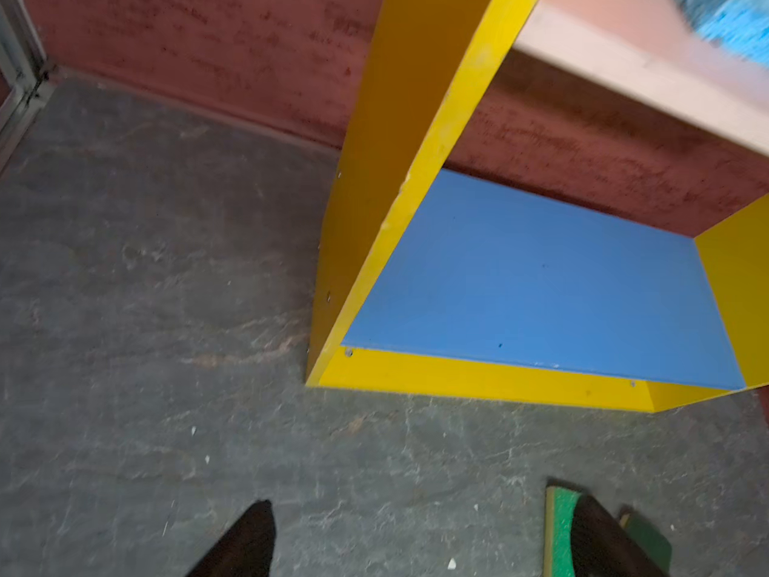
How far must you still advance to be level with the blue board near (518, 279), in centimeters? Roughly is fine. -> About 33 cm.
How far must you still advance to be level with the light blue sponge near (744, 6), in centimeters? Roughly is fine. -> About 11 cm.
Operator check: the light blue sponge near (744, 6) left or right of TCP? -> Right, that's it.
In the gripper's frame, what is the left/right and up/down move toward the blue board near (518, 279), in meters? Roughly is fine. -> The sideways and vertical offset from the gripper's axis to the blue board near (518, 279) is 0.11 m right and 0.10 m down.
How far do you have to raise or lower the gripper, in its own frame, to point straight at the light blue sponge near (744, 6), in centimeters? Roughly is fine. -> For the arm to point straight at the light blue sponge near (744, 6), its up/down shift in the gripper frame is 11 cm up.
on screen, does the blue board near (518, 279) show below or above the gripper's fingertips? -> The blue board near (518, 279) appears above the gripper's fingertips in the picture.
